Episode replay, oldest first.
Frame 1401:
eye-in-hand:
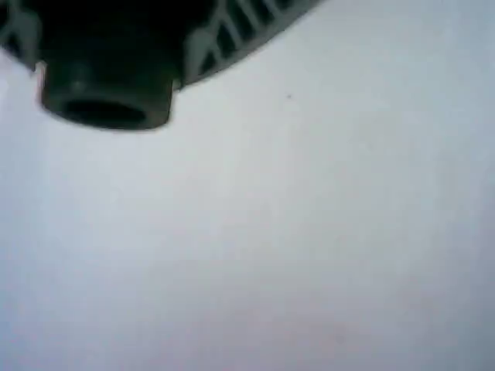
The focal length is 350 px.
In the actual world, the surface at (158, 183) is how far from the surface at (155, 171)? 0.9 centimeters.
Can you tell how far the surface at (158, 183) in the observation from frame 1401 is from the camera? 25.6 centimeters.
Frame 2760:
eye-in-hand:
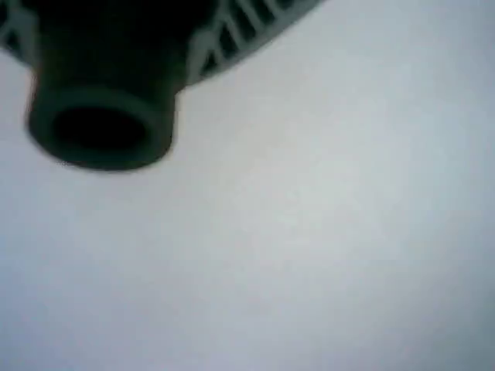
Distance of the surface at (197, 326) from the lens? 23.0 centimeters.
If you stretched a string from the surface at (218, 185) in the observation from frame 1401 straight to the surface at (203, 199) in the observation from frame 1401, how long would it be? 1.5 centimeters.
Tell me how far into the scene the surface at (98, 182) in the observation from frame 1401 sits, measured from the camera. 25.8 centimeters.
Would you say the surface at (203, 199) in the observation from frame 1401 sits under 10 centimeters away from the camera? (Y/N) N.
